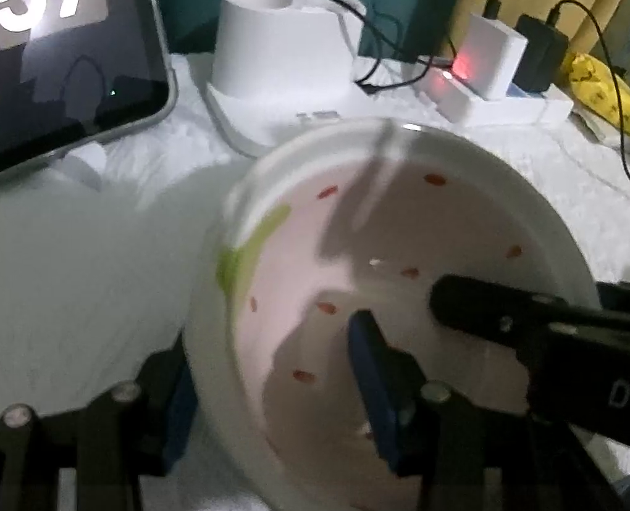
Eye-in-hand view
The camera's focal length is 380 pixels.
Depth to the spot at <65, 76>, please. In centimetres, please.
~13.2cm.
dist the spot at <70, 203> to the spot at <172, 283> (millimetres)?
~65mm.
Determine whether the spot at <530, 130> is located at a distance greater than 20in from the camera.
No.
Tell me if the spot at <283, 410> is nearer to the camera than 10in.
Yes.
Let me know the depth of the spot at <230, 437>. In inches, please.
~2.5in.
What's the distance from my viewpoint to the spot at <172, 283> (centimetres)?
~13.4cm.
